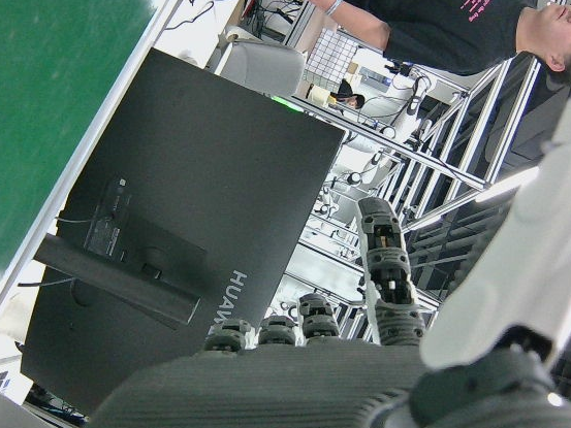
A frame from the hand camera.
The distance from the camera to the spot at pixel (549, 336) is 0.071 m.
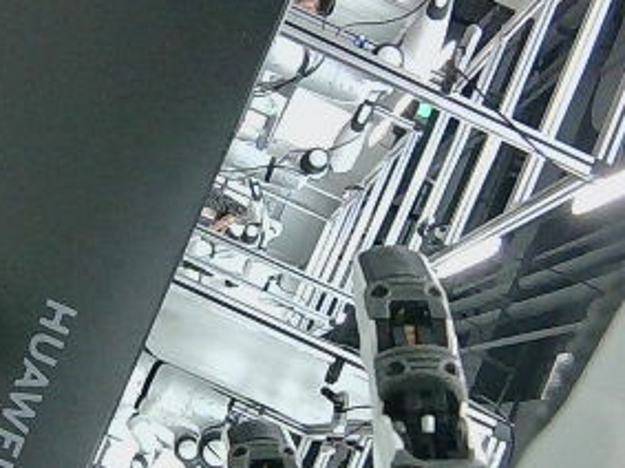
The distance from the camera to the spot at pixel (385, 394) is 0.203 m.
